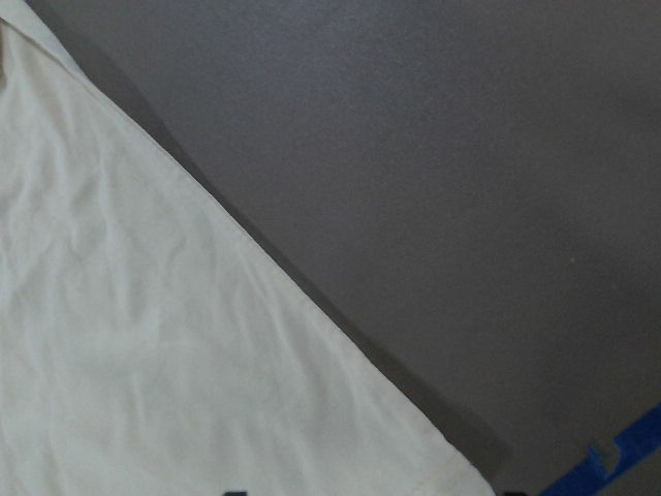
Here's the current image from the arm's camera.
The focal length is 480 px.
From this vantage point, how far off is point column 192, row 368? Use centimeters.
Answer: 21.0
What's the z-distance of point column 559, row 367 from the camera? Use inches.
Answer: 6.5
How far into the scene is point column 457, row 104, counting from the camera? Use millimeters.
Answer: 184
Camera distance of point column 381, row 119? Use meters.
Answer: 0.193
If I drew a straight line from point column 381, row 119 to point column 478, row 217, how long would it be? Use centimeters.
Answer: 5.5
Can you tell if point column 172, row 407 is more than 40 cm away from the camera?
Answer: No.
